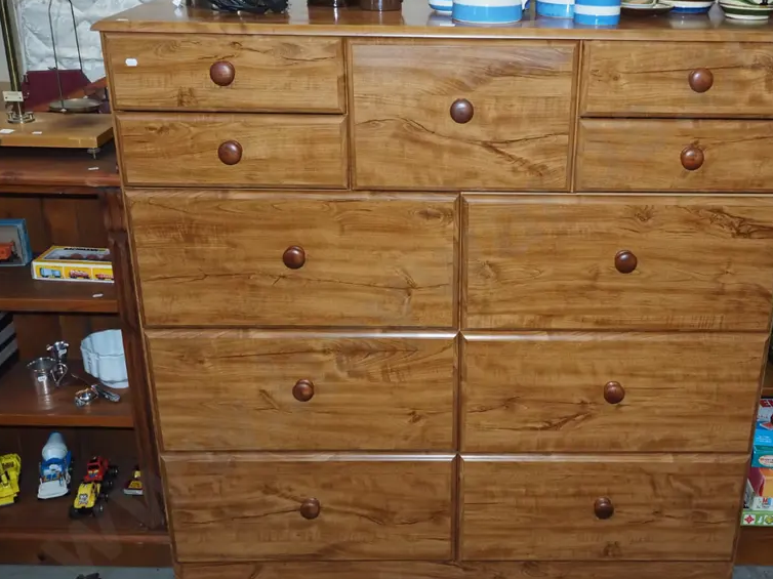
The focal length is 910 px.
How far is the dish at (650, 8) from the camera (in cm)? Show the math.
Opposite edges: (621, 8), (672, 8)
True size: about 9.3 cm
Size in pixels = 672 - 621 = 51 px
Depth = focal length * true size / size in pixels = 910 * 9.3 / 51 = 165.9 cm
